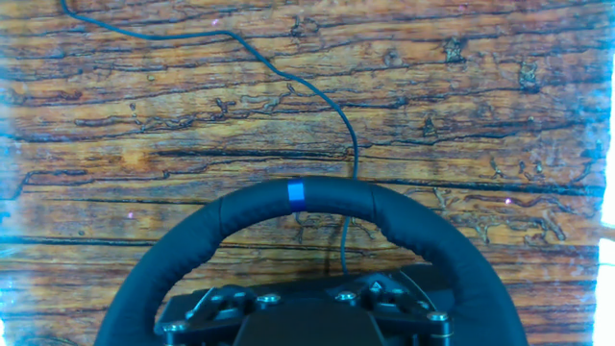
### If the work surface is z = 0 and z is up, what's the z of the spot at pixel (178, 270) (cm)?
Its height is 12.0cm.

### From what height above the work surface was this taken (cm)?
The camera is at 42.6cm.

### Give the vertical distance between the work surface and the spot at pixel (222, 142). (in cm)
It's 0.0cm up.

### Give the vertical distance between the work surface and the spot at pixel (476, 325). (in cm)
It's 17.0cm up.

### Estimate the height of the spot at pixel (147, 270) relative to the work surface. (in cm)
Its height is 12.9cm.

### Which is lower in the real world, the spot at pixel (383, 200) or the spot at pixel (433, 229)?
The spot at pixel (383, 200) is lower.

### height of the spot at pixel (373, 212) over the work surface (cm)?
It's 10.0cm up.

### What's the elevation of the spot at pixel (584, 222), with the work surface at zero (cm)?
Its height is 0.0cm.

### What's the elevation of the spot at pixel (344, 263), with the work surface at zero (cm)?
It's 1.7cm up.

